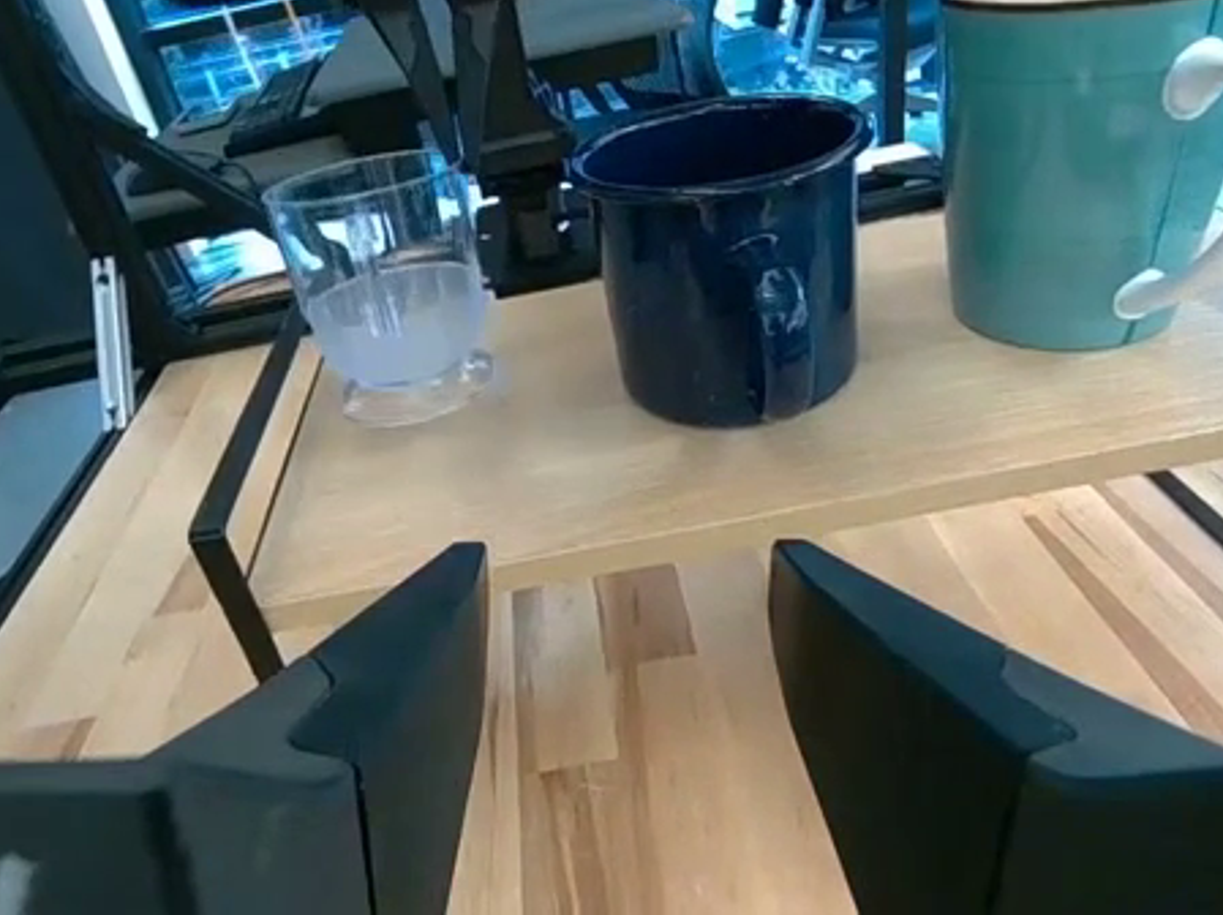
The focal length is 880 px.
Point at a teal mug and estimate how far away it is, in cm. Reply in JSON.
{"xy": [1085, 137], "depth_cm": 26.7}
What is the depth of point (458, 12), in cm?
30.9
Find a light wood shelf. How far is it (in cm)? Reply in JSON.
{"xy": [813, 467], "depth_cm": 28.6}
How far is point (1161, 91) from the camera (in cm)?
25.2
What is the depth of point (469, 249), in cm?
32.5
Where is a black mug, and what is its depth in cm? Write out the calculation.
Location: (731, 249)
Opposite edges: (603, 261), (856, 261)
Apparent size = 856 - 603 = 253 px
True size ~ 8.4 cm
Distance = focal length * true size / apparent size = 880 * 8.4 / 253 = 29.2 cm
